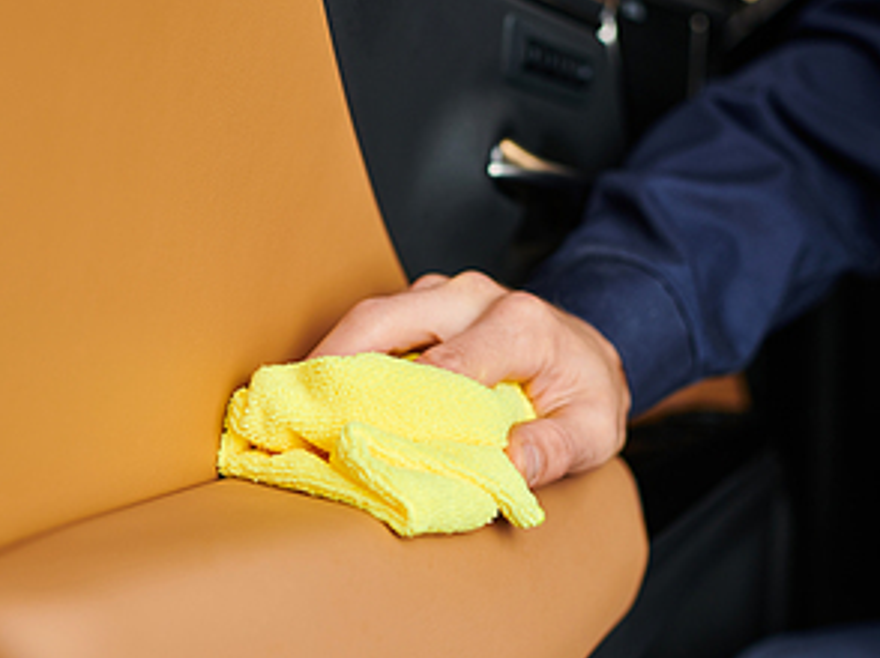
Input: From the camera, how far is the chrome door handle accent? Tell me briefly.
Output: The range from the camera to the chrome door handle accent is 57.6 centimetres.
